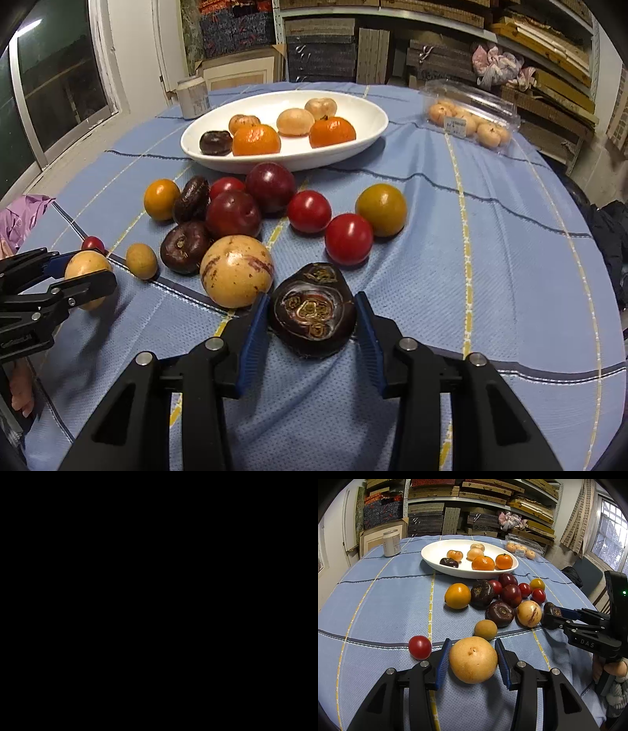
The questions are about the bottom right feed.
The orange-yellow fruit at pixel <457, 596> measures 3.9 centimetres across.
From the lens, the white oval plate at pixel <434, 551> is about 30.0 centimetres away.
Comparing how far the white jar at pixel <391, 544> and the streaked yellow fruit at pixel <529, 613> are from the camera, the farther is the white jar.
